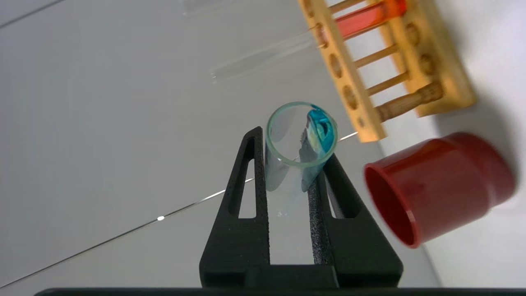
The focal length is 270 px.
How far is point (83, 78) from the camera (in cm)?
44.4
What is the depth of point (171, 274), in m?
0.45
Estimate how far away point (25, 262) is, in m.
0.45
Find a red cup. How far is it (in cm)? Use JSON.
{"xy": [437, 184], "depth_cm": 21.1}
